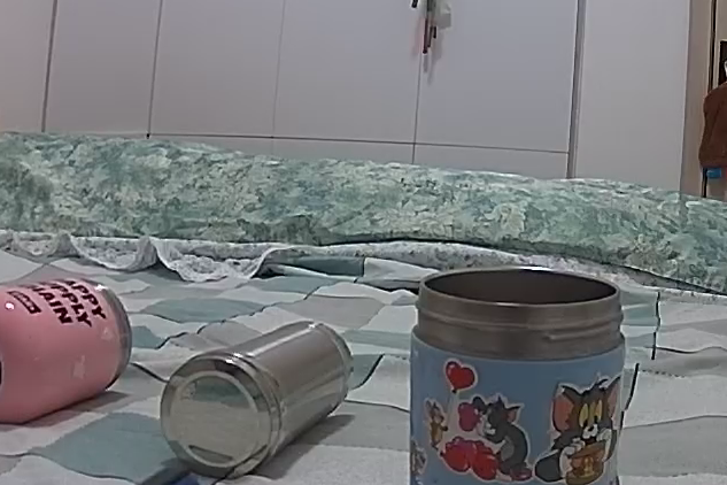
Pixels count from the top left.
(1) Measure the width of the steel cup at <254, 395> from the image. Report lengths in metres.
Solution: 0.058m
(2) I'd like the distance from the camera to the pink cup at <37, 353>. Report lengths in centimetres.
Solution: 45.4cm
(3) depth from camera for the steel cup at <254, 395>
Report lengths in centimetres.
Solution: 41.0cm
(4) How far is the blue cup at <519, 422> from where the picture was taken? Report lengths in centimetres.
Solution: 30.0cm
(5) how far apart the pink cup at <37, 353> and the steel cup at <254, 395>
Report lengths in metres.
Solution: 0.156m
